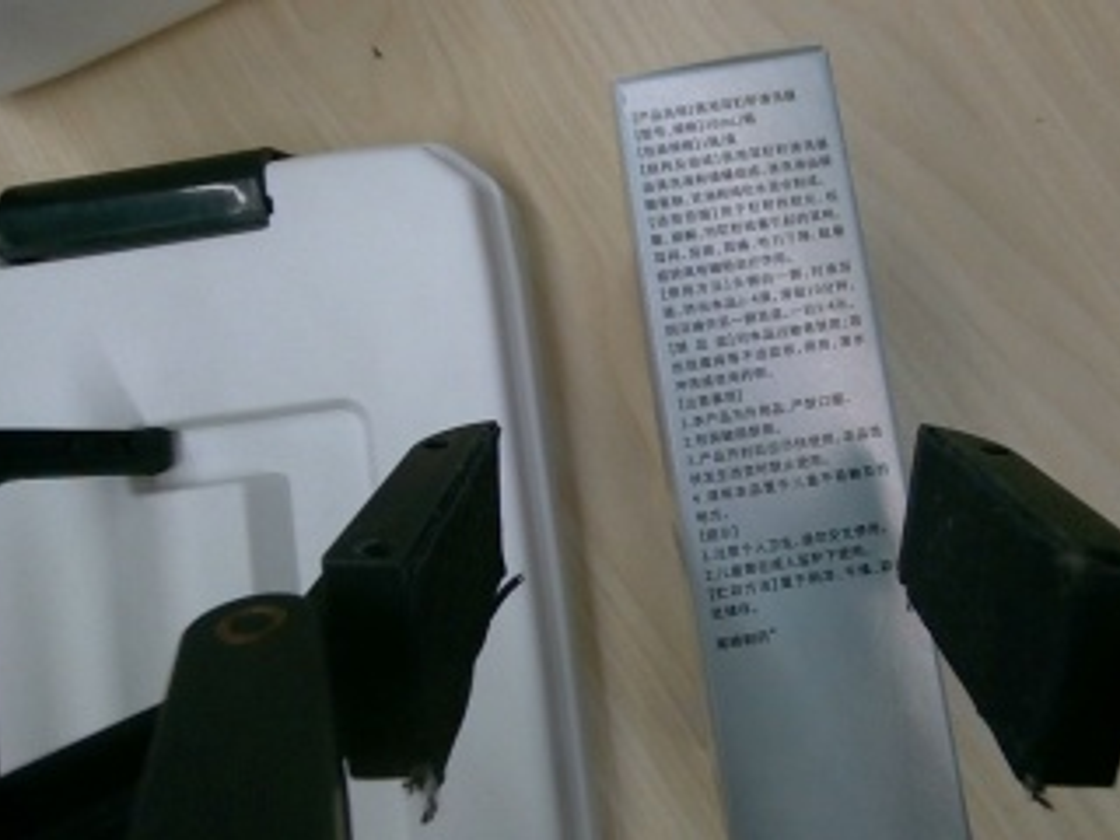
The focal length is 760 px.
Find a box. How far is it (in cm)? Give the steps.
Location: (778, 435)
Edge pixels: (673, 477), (894, 441)
Apparent size = sqrt((894 - 673)^2 + (477 - 441)^2) = 224 px
Actual size: about 3.5 cm
Depth = focal length * actual size / apparent size = 760 * 3.5 / 224 = 11.9 cm
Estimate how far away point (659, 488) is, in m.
0.205
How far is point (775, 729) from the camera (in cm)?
11.5
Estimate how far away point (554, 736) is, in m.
0.177
